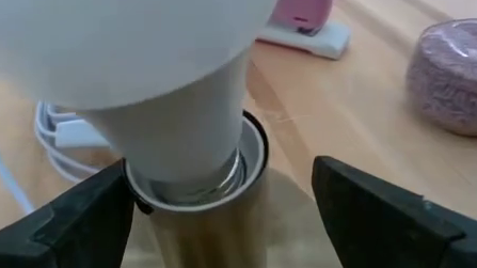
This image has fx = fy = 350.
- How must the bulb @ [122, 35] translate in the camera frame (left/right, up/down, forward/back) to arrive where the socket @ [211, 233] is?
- 0.014 m right, 0.041 m down and 0.045 m forward.
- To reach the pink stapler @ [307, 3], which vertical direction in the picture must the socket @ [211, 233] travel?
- Up.
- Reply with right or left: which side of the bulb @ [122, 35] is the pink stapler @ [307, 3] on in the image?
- Right.
